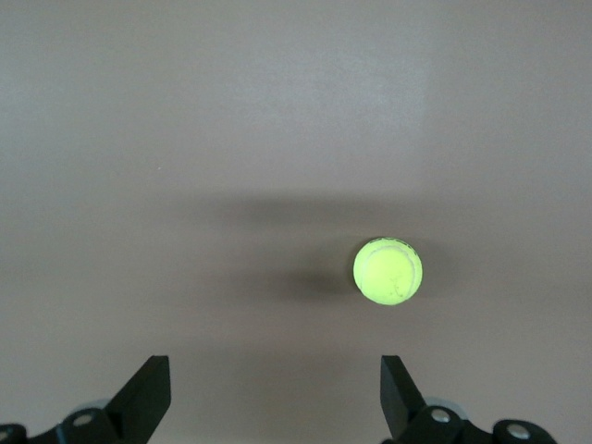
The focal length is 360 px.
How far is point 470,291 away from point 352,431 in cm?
21.7

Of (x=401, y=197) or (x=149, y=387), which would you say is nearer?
(x=149, y=387)

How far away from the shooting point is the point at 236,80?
1.138ft

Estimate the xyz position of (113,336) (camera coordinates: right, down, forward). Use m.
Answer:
(-0.217, 0.129, 0.417)

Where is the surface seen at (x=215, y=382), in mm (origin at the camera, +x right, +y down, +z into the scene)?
(-99, 186, 423)

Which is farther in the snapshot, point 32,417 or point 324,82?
point 32,417

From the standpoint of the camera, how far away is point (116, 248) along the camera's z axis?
39.2cm

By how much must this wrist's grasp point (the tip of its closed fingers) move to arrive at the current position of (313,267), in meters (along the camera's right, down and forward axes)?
(0.026, -0.017, 0.222)

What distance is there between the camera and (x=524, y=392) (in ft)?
1.32

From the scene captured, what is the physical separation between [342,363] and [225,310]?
0.484ft

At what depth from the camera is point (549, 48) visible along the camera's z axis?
12.82 inches

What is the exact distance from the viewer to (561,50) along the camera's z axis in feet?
1.07

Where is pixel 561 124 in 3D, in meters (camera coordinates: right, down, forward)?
(0.251, -0.097, 0.339)

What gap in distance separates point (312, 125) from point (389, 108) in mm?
76

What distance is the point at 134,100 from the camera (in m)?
0.36

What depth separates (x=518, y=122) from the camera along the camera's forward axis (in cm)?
34.1

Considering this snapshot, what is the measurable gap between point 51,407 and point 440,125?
56.0cm

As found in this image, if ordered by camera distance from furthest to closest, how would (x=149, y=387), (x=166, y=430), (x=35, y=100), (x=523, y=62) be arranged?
(x=166, y=430) > (x=35, y=100) > (x=523, y=62) > (x=149, y=387)

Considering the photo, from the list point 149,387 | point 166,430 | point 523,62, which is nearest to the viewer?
point 149,387

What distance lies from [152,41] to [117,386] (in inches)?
15.41

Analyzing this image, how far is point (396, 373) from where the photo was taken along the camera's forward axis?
13.1cm

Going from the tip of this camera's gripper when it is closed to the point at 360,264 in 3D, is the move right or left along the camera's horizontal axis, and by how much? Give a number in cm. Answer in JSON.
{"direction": "right", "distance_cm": 7.0}

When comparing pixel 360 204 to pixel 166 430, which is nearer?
pixel 360 204

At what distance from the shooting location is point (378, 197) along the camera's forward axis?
366 millimetres

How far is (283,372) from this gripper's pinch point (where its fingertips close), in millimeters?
274

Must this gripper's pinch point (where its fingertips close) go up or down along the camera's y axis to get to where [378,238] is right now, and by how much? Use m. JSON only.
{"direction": "up", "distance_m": 0.050}

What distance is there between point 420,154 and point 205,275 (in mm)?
258
